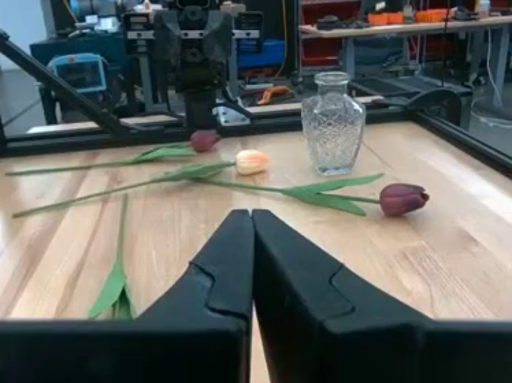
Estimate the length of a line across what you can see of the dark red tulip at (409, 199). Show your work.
Physical size ≈ 4.7 cm
Opposite edges: (379, 199), (427, 199)
Size in pixels = 427 − 379 = 48 px
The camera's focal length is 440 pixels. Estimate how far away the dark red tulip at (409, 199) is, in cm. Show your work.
Distance from the camera = focal length × physical size / size in pixels = 440 × 4.7 / 48 = 43.1 cm
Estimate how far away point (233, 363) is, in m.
0.035
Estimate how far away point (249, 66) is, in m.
4.415
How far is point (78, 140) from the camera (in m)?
0.763
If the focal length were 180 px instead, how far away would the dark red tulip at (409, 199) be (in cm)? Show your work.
Distance from the camera = focal length × physical size / size in pixels = 180 × 4.7 / 48 = 17.6 cm
